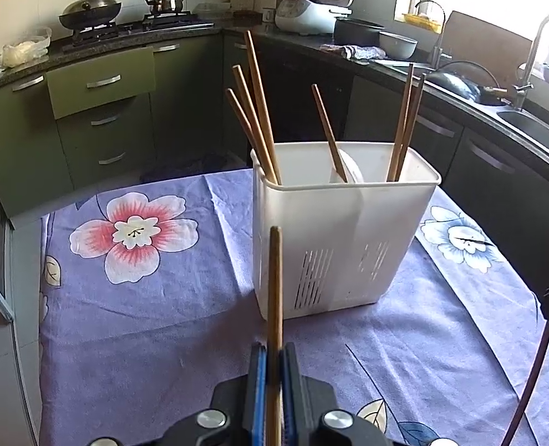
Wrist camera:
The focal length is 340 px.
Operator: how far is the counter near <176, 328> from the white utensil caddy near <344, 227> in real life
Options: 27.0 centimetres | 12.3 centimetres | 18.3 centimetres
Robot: 18.3 centimetres
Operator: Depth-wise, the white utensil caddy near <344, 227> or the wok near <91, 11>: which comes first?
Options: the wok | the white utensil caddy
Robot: the white utensil caddy
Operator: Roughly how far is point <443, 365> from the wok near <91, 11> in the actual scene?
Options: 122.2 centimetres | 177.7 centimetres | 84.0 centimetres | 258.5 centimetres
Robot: 177.7 centimetres
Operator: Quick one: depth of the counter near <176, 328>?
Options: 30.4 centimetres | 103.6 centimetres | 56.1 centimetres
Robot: 30.4 centimetres
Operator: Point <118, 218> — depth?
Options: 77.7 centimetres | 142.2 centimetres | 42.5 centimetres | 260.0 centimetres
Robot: 42.5 centimetres
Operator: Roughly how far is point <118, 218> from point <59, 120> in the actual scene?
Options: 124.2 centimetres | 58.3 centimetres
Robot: 124.2 centimetres
